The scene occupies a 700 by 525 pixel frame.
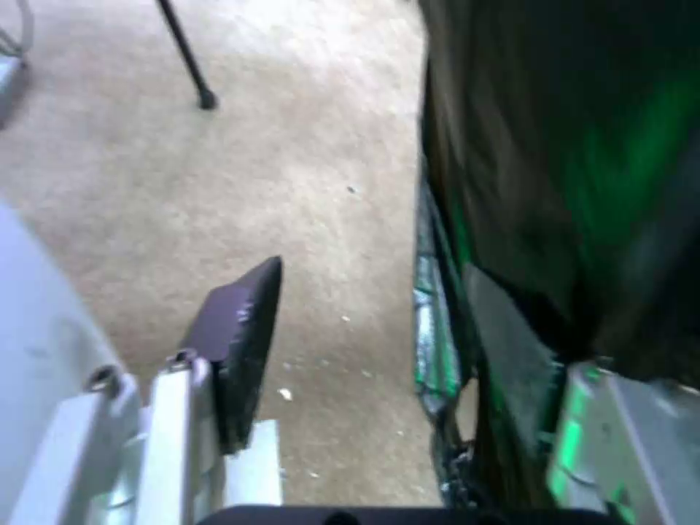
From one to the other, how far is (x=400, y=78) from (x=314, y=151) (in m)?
0.309

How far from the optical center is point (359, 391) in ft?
1.366

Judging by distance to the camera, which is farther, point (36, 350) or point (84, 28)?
point (84, 28)

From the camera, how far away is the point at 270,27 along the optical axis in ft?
2.972

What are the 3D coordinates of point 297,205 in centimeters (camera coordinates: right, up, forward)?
(-8.4, 6.8, 56.8)

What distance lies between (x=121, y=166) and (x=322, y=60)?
0.475m

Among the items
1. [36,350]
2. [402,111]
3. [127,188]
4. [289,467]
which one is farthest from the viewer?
[402,111]

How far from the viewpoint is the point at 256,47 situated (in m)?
0.845

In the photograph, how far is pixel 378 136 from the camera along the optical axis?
690mm

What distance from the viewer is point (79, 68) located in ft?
2.323

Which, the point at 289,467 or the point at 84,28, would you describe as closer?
the point at 289,467

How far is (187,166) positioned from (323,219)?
24.4cm

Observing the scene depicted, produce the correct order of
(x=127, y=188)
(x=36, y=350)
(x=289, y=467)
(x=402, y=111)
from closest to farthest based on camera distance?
(x=36, y=350) < (x=289, y=467) < (x=127, y=188) < (x=402, y=111)

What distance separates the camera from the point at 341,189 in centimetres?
59.9

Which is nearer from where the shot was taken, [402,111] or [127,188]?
[127,188]

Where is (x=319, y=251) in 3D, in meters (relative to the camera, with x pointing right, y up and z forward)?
(-0.046, 0.012, 0.522)

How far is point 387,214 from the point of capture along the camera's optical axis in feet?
1.891

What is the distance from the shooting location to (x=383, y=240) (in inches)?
21.44

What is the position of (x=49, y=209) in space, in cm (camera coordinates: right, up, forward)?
(-43.6, 5.7, 50.9)

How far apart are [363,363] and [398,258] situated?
5.78 inches

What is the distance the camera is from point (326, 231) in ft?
1.786

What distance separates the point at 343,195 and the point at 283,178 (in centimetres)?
10.6

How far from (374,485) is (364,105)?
1.872 ft
